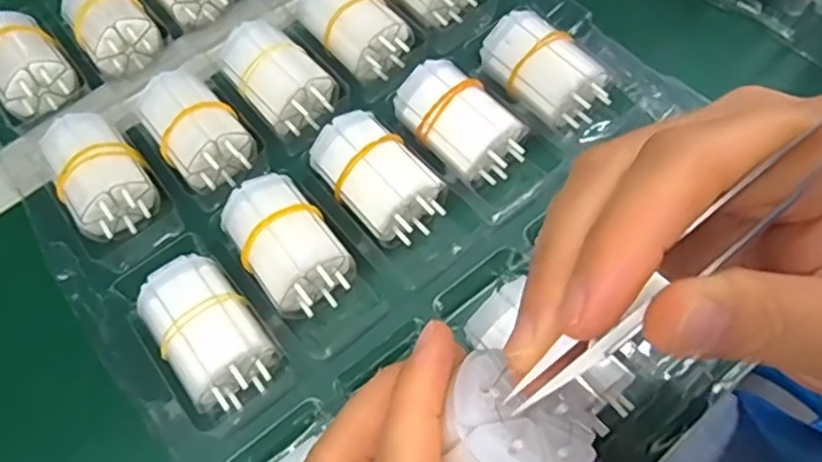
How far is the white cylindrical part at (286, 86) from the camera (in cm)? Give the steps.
Opposite edges: (227, 37), (318, 129)
True size ≈ 6.8 cm
Apparent size = √((318 − 227)² + (129 − 37)²) = 129 px
Focal length ≈ 660 px
Depth = focal length × true size ÷ apparent size = 660 × 6.8 ÷ 129 = 34.8 cm
